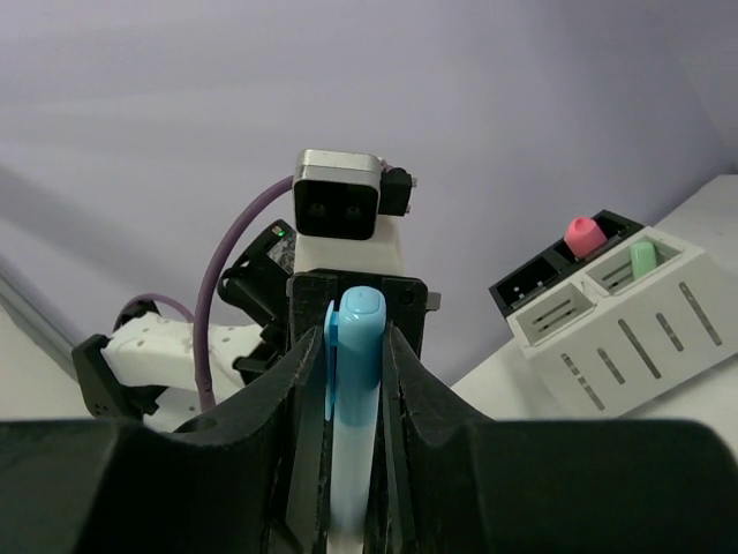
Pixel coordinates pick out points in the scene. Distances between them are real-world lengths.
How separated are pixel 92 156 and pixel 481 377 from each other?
2.241 ft

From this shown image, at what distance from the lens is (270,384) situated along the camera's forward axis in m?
0.097

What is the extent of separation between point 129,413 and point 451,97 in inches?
23.88

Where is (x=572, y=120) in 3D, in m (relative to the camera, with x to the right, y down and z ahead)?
(0.321, -0.255, 0.721)

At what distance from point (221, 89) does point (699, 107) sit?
2.479ft

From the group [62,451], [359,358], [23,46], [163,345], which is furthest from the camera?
[23,46]

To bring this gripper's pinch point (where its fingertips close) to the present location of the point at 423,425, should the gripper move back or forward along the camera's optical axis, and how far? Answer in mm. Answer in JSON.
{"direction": "back", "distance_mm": 77}

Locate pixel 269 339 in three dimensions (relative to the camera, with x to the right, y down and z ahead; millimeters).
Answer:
(-74, 43, 329)

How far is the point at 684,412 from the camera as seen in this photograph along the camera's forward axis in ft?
1.440

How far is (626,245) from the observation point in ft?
1.632

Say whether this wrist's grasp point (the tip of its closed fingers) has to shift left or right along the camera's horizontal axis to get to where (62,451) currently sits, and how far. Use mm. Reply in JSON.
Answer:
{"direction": "left", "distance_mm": 17}

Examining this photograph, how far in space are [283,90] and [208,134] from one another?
0.424ft

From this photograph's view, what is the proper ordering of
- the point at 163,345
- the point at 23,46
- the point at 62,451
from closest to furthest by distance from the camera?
the point at 62,451, the point at 163,345, the point at 23,46

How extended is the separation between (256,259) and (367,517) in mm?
181

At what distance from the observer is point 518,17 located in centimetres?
68.4

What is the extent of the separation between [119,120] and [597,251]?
678 mm

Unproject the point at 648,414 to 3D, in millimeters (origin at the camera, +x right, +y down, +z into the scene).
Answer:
(285, 138, 463)

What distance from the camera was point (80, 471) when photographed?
0.032 meters

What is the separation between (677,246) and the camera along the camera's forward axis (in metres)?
0.433

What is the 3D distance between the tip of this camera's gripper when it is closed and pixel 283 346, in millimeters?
198

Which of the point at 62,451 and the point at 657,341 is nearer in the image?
the point at 62,451

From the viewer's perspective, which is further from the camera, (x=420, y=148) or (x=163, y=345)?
(x=420, y=148)

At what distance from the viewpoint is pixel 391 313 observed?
0.220 m

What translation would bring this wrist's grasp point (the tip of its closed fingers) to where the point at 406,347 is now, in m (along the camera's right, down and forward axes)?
(0.015, -0.001, -0.026)

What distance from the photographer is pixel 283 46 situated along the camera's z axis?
66.2cm

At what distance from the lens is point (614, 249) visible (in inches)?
20.06
